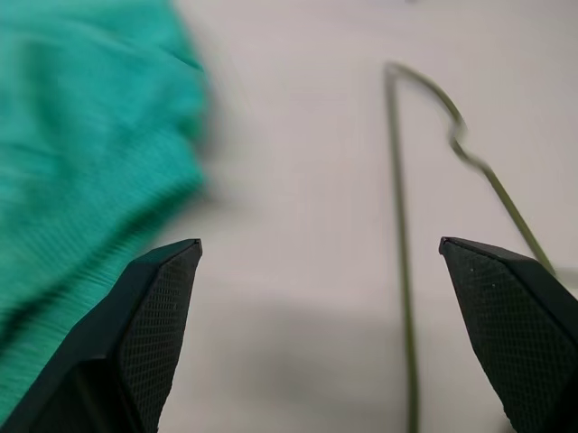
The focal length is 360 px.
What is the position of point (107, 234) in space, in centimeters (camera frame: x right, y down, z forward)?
(-6.7, 0.7, 13.5)

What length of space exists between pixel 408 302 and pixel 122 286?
0.136 m

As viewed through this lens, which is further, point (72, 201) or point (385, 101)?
point (385, 101)

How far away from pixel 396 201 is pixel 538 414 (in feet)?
0.474

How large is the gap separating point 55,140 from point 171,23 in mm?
89

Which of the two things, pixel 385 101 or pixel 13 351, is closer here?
pixel 13 351

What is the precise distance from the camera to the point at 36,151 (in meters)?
0.138

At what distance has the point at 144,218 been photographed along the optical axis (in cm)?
14.3

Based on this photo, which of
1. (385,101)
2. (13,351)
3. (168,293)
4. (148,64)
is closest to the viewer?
(168,293)

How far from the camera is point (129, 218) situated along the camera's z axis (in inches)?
5.47

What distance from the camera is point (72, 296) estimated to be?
13.0 cm

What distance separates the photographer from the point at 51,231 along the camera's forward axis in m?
0.131

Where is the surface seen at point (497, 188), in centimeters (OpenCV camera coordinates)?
(13.2, -1.7, 22.0)

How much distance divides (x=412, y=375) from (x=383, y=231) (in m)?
0.071

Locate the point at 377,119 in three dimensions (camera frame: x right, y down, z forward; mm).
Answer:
(60, -63, 231)

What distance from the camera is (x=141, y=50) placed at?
0.173 metres

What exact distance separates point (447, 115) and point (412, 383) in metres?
0.182

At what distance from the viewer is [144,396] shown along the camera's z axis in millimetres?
65

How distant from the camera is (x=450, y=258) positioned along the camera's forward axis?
9.9cm

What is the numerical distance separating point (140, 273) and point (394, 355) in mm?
119

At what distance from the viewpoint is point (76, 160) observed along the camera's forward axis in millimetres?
142

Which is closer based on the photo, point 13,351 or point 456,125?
point 13,351

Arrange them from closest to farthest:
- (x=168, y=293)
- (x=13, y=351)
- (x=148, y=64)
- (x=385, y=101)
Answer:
1. (x=168, y=293)
2. (x=13, y=351)
3. (x=148, y=64)
4. (x=385, y=101)
